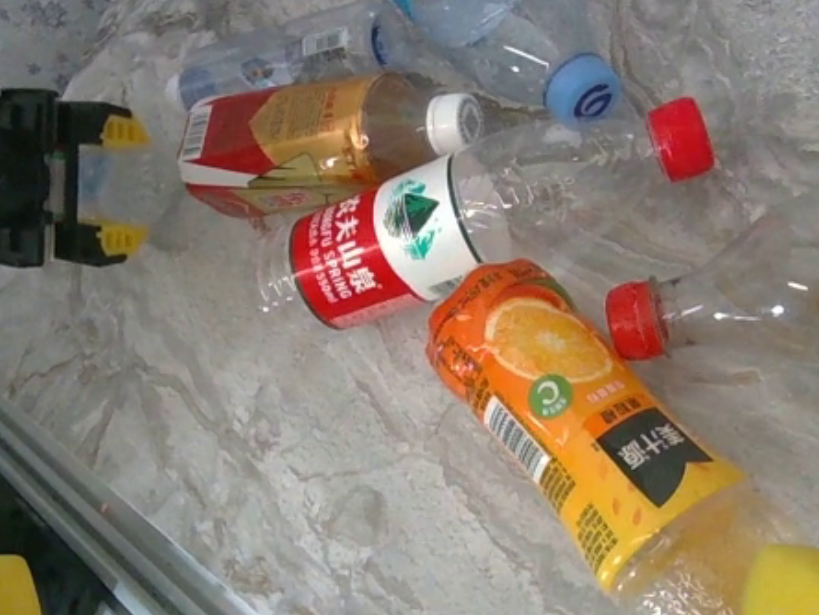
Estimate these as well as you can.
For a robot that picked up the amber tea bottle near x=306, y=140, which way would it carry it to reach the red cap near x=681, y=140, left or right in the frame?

Right.

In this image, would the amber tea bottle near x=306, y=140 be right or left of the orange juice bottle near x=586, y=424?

Left.

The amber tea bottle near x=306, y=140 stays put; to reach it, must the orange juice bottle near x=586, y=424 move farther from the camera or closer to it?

Farther.

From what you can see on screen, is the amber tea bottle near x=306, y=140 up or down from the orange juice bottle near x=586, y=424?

Up.

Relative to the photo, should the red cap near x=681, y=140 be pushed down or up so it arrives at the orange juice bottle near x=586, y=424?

Down.

